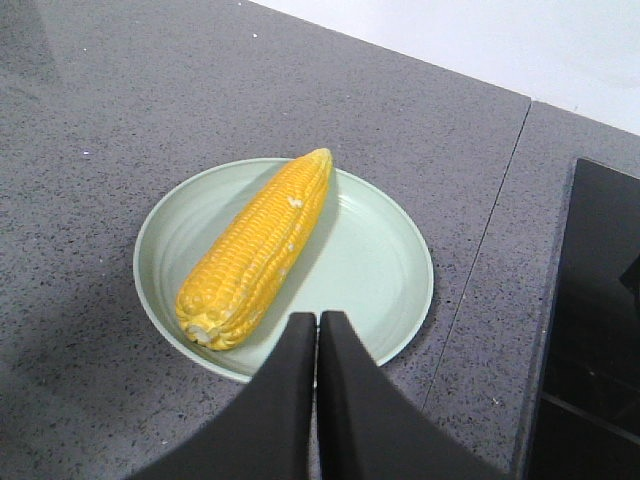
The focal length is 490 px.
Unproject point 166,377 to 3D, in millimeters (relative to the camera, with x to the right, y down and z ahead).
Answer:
(-88, 86, 282)

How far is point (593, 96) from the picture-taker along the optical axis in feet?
1.85

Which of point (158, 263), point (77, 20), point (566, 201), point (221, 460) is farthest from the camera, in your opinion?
point (77, 20)

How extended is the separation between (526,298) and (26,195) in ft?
1.22

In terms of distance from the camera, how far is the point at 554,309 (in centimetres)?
35.7

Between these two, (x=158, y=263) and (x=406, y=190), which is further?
(x=406, y=190)

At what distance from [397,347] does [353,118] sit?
280 millimetres

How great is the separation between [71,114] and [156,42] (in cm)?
15.9

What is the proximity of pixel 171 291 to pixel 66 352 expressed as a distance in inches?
2.58

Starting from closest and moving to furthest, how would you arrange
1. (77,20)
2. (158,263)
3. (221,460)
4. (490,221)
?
1. (221,460)
2. (158,263)
3. (490,221)
4. (77,20)

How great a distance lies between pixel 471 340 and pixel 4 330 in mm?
284

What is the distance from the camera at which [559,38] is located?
54.4cm

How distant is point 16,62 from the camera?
1.582 feet

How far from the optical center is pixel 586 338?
342mm

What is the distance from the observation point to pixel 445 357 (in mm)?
318

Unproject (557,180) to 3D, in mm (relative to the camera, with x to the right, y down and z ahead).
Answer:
(224, -43, 478)

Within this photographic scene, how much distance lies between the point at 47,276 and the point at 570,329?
0.35 m

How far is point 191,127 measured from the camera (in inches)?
17.74

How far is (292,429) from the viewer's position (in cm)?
7.0

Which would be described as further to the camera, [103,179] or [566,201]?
[566,201]

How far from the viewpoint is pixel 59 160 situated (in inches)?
15.49

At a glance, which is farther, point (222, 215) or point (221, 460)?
point (222, 215)

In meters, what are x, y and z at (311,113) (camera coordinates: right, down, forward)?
(-0.011, -0.112, 0.498)
